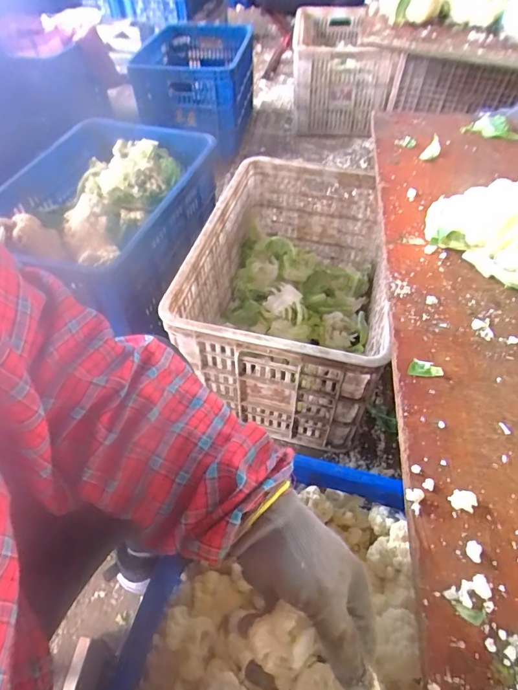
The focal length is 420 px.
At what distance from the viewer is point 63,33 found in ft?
4.989

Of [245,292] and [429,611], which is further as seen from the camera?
[245,292]

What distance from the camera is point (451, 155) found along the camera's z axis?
2.564 feet

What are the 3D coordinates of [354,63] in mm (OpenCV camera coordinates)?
(338, -997, 1476)

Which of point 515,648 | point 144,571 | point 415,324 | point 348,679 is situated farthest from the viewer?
point 144,571

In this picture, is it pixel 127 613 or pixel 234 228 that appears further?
pixel 234 228

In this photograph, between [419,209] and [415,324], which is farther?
[419,209]

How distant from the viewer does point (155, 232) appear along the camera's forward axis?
85.8cm

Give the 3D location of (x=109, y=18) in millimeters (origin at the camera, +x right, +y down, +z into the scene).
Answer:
(-699, -1531, 1957)

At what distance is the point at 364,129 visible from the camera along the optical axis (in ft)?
4.863

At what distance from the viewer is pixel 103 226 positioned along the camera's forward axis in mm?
853

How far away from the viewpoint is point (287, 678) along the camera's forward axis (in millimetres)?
272

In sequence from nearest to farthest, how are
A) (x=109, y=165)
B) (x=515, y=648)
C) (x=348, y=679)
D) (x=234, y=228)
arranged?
1. (x=348, y=679)
2. (x=515, y=648)
3. (x=234, y=228)
4. (x=109, y=165)

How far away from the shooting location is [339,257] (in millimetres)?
1086

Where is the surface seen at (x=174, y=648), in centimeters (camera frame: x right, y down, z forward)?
(-7.7, 27.6, 37.9)

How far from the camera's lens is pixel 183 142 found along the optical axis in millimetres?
1043

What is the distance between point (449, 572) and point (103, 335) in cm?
33.6

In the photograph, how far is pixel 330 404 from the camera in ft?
2.272

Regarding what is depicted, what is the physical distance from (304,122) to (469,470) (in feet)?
4.655

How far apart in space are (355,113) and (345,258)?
30.55 inches

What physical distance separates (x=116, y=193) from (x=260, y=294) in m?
0.386

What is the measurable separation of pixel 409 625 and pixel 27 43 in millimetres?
1944

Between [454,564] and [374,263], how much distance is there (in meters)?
0.796
